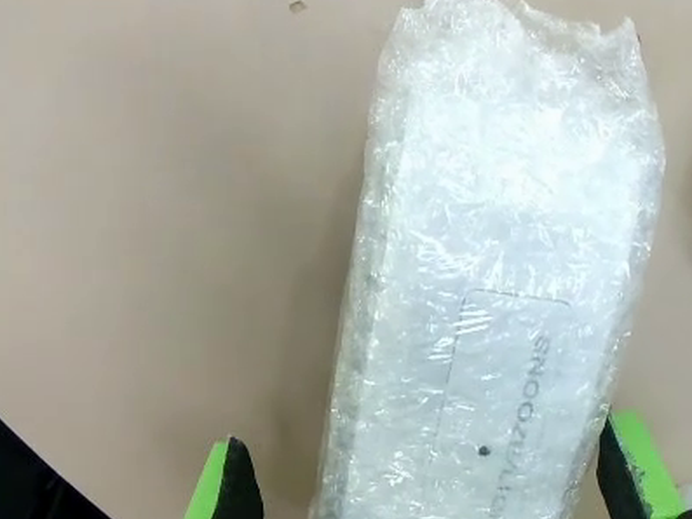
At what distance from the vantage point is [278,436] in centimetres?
20.6

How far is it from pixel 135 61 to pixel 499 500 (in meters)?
0.16

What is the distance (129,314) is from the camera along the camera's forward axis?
196mm

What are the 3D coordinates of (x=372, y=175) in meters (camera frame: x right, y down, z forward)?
(0.005, -0.015, 0.114)

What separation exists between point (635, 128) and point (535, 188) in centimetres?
2.3

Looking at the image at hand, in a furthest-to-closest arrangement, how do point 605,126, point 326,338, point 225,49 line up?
point 326,338 → point 225,49 → point 605,126

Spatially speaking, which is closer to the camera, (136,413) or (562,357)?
(562,357)

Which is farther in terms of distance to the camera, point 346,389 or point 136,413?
point 136,413

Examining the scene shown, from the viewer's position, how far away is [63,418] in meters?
0.21

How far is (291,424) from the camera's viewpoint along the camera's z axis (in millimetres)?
204

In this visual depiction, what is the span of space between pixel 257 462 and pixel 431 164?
0.14 m

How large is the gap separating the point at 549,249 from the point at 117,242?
0.14 meters

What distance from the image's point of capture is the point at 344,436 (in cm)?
12.4

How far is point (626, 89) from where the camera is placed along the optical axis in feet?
0.34

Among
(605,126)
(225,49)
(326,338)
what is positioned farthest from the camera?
(326,338)

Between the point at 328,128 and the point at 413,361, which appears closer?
the point at 413,361

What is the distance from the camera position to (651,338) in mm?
195

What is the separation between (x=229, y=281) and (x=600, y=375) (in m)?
0.12

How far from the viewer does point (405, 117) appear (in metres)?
0.11

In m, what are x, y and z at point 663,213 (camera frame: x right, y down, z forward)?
(0.101, -0.015, 0.184)

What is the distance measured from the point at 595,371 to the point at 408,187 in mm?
52

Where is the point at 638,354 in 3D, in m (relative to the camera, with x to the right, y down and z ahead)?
(0.099, 0.032, 0.196)

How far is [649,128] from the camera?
0.351 ft
